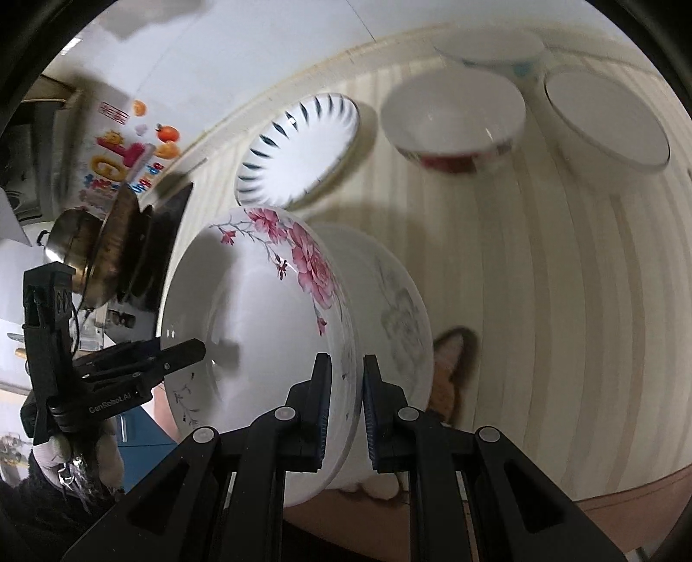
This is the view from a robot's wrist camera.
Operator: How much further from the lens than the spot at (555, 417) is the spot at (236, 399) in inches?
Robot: 2.5 inches.
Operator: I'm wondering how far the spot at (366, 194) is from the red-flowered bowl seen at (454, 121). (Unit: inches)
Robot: 4.7 inches.
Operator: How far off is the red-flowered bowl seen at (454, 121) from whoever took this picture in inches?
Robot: 8.2 inches.
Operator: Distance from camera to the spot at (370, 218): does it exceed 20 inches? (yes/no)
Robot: No.
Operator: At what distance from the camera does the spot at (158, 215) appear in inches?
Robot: 22.4 inches.
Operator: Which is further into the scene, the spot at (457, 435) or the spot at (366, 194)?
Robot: The spot at (366, 194).
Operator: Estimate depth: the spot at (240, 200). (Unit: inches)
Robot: 12.4 inches.
